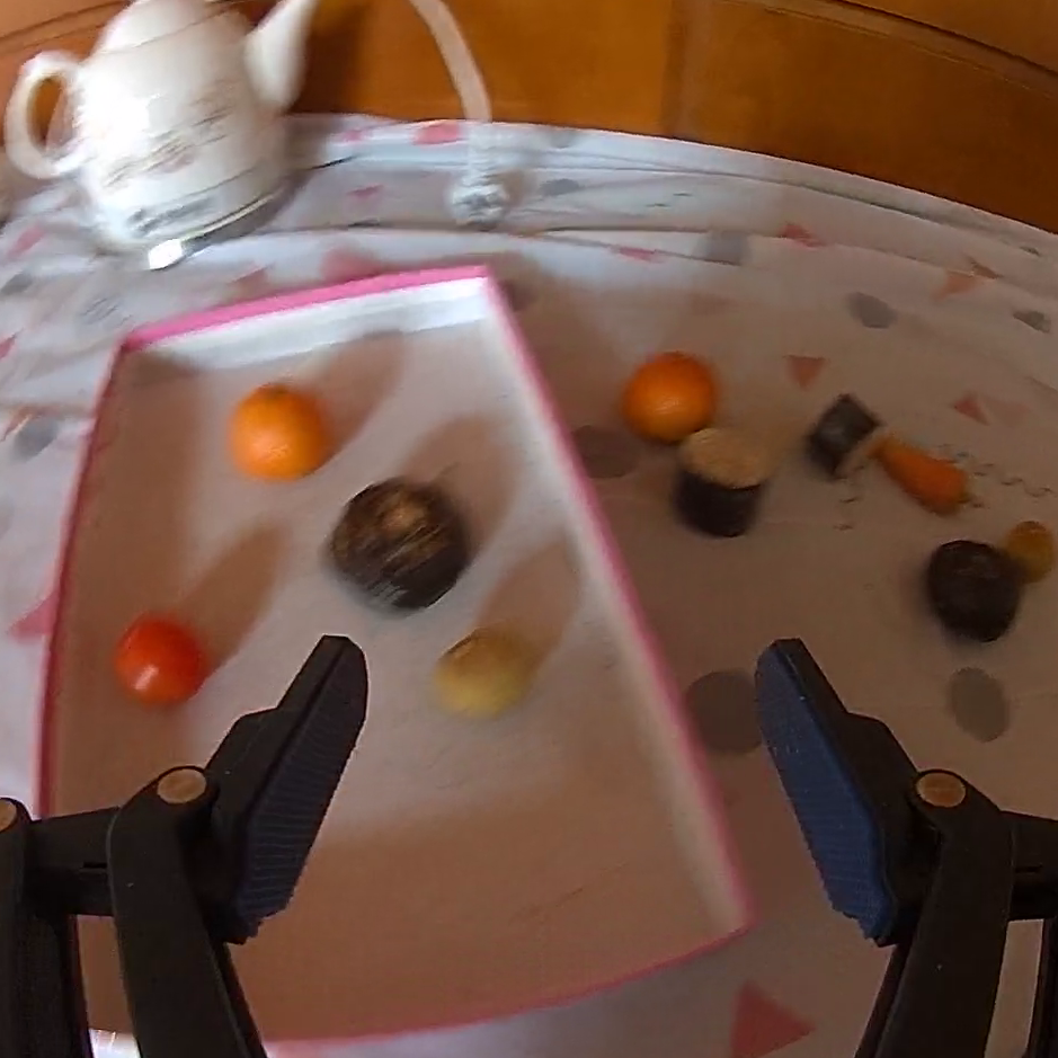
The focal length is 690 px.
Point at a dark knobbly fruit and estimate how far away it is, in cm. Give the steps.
Position in the image: (399, 543)
Opposite edges: (357, 593), (447, 491)
Apparent span = √((447 - 357)² + (593 - 491)²) = 136 px
Actual span ≈ 4.5 cm
Distance = focal length · actual span / apparent span = 690 · 4.5 / 136 = 22.8 cm
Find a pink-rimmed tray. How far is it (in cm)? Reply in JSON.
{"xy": [633, 658], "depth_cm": 20.0}
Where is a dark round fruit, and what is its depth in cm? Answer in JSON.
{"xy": [971, 585], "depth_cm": 22.6}
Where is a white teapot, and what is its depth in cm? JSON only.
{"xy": [171, 129], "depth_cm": 33.2}
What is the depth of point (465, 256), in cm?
36.5
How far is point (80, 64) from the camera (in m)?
0.317
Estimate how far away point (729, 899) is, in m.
0.146
